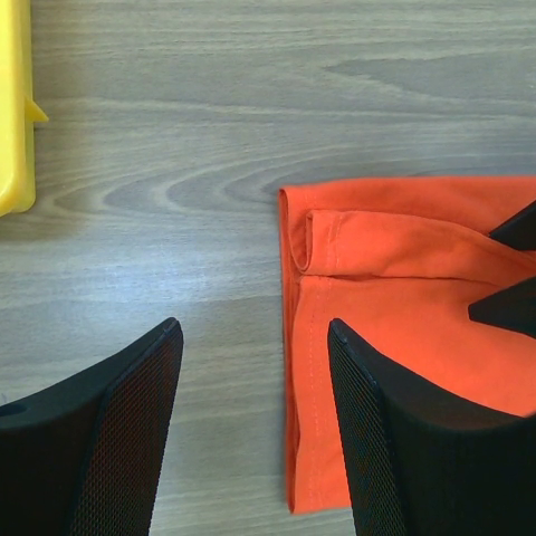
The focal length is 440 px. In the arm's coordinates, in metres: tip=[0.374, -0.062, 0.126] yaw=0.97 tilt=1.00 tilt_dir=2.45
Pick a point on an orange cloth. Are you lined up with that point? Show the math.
Orange cloth: at (388, 256)
Going straight down, the gripper lands at: (234, 326)
Offset right in the picture ≈ 0.090 m
Offset up in the picture ≈ 0.041 m
Picture right, in the arm's axes = (cos(yaw), sin(yaw)) = (cos(0.97), sin(0.97)) = (0.565, 0.825)
Picture up, in the arm's axes = (-sin(yaw), cos(yaw)) = (-0.825, 0.565)
Move = offset right · picture right + offset up · picture up = 0.090 · (0.565, 0.825) + 0.041 · (-0.825, 0.565) = (0.017, 0.097) m
Target = tip + move = (0.374, -0.062) + (0.017, 0.097) = (0.391, 0.035) m
Distance to move = √(0.017² + 0.097²) = 0.098 m
Lined up (within 0.02 m)? 0.098 ≥ 0.02, so no
